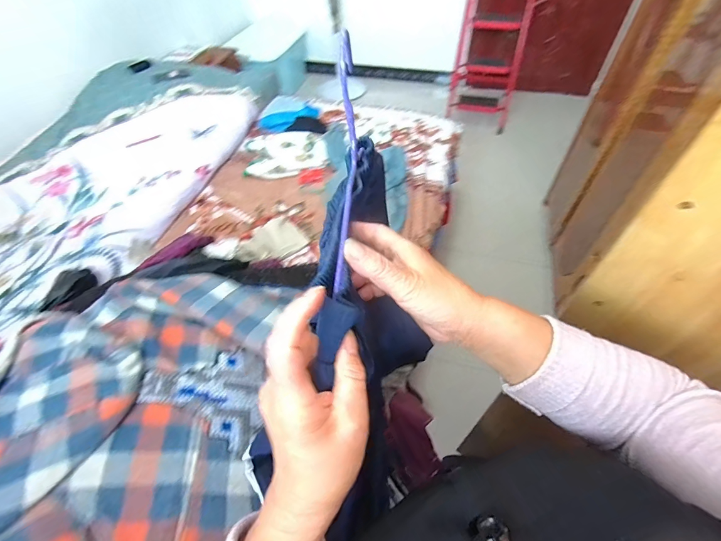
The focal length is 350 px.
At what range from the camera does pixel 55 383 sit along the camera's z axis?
0.45 meters

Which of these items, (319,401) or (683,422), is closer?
(319,401)

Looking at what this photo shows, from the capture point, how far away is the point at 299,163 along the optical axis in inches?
52.80

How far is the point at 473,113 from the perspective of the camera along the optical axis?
231.6cm

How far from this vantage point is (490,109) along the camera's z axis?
228.9 cm

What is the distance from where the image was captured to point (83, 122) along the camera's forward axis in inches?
56.35

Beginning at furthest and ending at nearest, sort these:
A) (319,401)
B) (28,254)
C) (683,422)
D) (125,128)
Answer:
1. (125,128)
2. (28,254)
3. (683,422)
4. (319,401)

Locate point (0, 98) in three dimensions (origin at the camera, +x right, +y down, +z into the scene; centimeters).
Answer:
(-185.1, -88.4, 179.2)

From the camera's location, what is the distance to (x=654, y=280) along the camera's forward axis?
0.38 m

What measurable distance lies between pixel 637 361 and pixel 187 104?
1.69m

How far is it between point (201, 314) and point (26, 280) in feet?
2.48

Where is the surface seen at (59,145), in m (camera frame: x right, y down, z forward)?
(-1.156, -0.478, 1.336)

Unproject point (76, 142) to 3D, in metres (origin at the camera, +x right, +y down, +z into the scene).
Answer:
(-1.126, -0.506, 1.379)

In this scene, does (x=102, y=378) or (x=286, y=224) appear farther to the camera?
(x=286, y=224)

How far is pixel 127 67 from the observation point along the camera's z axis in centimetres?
156.7

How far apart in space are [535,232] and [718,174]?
2086mm

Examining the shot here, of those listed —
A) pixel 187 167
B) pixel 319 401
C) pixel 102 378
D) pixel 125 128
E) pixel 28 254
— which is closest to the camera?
pixel 319 401

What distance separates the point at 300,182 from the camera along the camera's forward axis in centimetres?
129.9

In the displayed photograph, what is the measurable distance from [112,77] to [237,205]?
38.42 inches

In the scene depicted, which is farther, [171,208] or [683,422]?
[171,208]

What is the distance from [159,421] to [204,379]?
0.08 metres

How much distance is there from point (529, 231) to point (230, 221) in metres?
1.83

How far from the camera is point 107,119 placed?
4.725 ft
